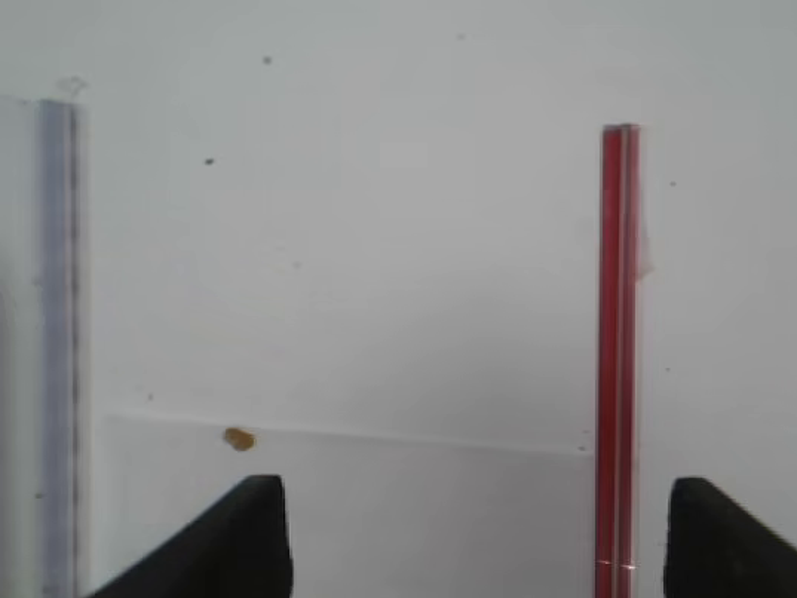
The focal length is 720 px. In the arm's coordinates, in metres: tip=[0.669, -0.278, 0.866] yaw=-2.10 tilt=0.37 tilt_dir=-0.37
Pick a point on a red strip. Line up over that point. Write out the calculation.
Red strip: at (621, 140)
Where the gripper would land: (494, 439)
Gap right in the image ≈ 0.035 m
Gap up in the image ≈ 0.088 m
Image right, in the arm's axes = (cos(yaw), sin(yaw)) = (cos(-2.10), sin(-2.10)) = (-0.505, -0.863)
Image up, in the arm's axes = (-sin(yaw), cos(yaw)) = (0.863, -0.505)
Move = gap right · image right + gap up · image up = 0.035 · (-0.505, -0.863) + 0.088 · (0.863, -0.505) = (0.058, -0.075) m
Goal = tip + move = (0.669, -0.278) + (0.058, -0.075) = (0.727, -0.353) m
Distance to move = √(0.058² + (-0.075)²) = 0.095 m
Lined up before moving (within 0.02 m)? 0.095 ≥ 0.02, so no
